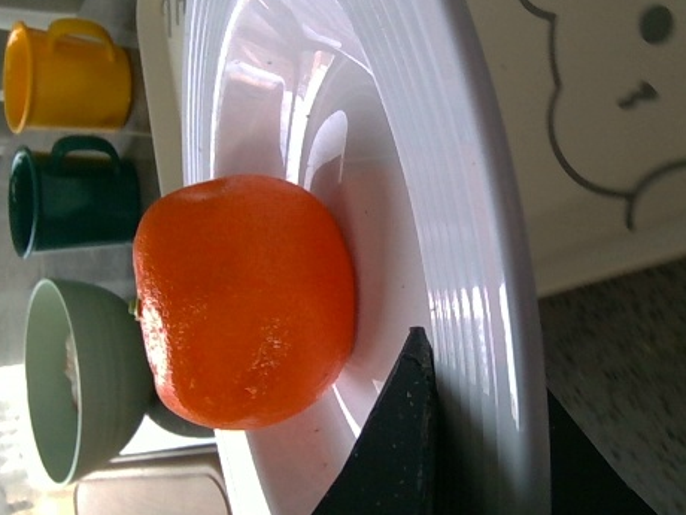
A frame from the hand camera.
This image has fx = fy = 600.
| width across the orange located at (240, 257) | 5.5 cm. |
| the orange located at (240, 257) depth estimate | 14.8 cm. |
